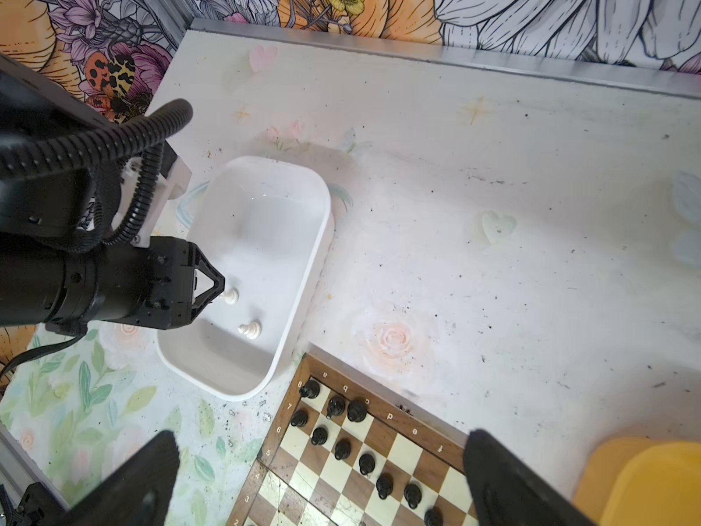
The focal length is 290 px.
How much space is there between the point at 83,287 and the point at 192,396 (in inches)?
9.70

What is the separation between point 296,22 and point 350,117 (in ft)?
0.712

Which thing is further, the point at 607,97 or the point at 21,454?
the point at 21,454

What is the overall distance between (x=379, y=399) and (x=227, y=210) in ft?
0.944

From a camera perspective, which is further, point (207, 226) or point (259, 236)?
point (259, 236)

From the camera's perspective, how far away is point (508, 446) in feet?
0.927

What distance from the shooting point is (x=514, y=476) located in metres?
0.073

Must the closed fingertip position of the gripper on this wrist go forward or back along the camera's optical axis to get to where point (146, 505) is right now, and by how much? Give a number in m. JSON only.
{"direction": "back", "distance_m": 0.023}

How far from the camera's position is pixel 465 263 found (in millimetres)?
332

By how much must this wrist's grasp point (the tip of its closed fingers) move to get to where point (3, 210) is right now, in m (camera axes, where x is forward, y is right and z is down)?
(0.023, -0.140, -0.077)

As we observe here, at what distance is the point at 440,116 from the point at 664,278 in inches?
10.41

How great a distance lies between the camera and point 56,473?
1.212ft

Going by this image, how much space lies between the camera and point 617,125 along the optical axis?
1.112ft

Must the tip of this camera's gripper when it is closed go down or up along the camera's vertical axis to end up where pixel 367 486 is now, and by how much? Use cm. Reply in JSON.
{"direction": "down", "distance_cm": 14.9}

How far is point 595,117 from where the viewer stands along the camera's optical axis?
1.132ft

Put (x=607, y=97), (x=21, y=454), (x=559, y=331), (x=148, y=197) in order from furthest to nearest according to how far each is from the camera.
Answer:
(x=21, y=454), (x=607, y=97), (x=559, y=331), (x=148, y=197)

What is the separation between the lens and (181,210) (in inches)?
17.05

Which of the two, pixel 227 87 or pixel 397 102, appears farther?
pixel 227 87

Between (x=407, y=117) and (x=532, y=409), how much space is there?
33.3cm

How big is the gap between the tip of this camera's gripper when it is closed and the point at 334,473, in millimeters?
245

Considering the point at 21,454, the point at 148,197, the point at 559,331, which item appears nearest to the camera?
the point at 148,197

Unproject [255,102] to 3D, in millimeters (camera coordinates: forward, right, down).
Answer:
(453, -149, -231)

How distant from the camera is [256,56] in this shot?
47.6cm

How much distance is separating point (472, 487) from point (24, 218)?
0.669 ft

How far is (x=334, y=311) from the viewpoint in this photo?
34.7cm

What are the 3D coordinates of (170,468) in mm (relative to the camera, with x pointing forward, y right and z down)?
(80, -54, 57)

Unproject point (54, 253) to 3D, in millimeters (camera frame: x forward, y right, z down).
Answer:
(153, -170, -6)
